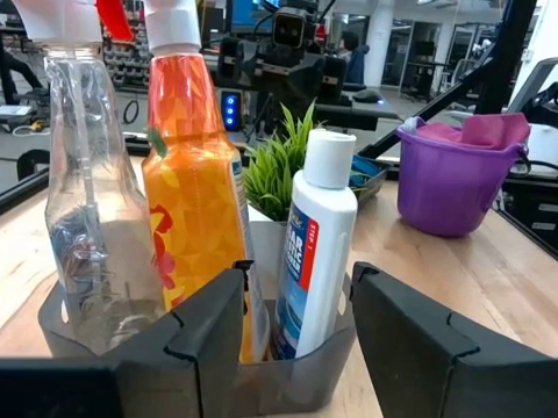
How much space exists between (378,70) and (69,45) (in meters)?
4.55

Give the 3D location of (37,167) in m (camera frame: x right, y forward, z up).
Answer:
(-0.395, 0.602, 0.068)

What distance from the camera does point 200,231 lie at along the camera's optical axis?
212 millimetres

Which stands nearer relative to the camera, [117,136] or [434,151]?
[117,136]

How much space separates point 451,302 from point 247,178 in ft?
0.80

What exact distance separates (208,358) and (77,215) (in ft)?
0.54

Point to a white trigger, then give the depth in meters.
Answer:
(172, 26), 0.225 meters

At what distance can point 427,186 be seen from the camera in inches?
20.02

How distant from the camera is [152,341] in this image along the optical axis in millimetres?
62

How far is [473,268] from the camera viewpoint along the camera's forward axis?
45.7 cm

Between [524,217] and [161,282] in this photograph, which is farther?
[524,217]

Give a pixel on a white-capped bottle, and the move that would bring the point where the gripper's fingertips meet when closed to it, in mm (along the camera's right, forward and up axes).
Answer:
(316, 243), offset (14, 100, 1)

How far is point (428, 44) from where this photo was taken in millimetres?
4421

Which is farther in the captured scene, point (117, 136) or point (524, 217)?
point (524, 217)

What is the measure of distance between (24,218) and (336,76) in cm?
45.1

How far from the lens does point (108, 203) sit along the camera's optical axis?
204 mm

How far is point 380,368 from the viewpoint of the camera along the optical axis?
0.09 metres

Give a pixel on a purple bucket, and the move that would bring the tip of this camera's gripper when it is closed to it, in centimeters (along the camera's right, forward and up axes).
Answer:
(450, 185), offset (21.3, 37.9, 5.1)

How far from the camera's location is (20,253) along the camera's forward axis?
1.274 ft

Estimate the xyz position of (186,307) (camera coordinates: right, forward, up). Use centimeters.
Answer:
(-1.9, 7.6, -2.0)
